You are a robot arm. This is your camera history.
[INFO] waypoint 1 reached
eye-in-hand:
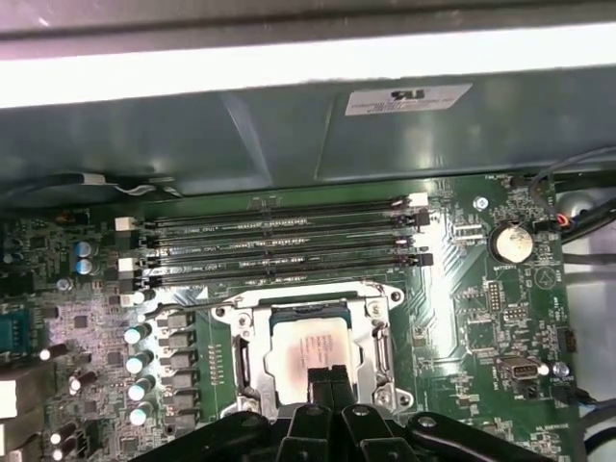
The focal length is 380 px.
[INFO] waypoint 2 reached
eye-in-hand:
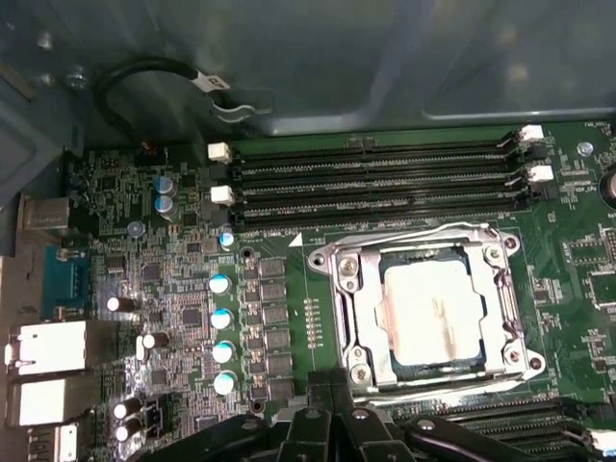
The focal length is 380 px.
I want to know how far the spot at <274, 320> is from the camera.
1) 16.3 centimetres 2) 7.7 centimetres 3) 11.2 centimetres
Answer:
1)
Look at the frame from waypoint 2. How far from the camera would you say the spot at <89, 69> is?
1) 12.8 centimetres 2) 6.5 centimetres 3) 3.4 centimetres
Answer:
1)
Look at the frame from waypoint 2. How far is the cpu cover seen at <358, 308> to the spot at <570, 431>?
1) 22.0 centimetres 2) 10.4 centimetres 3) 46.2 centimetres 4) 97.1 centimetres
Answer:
2)
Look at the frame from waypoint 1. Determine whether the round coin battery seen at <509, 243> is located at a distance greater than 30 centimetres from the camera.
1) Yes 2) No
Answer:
2)
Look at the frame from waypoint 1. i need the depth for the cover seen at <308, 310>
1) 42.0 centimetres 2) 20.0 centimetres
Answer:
2)
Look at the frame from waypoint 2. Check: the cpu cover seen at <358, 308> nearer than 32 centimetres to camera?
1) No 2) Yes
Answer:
2)
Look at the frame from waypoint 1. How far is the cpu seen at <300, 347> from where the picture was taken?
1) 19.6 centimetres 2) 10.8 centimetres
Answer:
1)
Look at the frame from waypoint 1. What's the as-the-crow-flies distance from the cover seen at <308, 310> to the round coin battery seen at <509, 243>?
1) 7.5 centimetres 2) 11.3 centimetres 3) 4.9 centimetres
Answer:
2)
